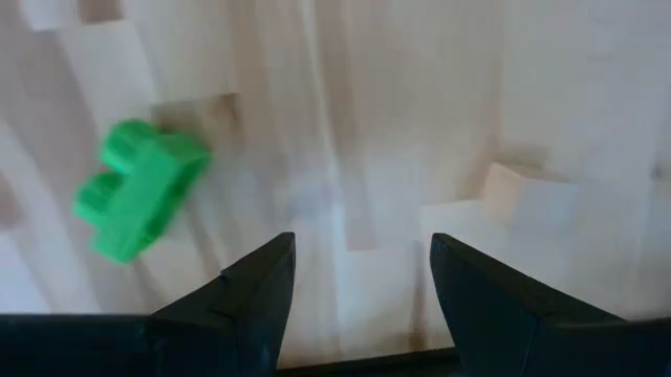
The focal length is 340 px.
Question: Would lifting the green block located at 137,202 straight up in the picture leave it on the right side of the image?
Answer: no

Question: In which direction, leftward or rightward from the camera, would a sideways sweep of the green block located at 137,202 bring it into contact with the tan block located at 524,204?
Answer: rightward

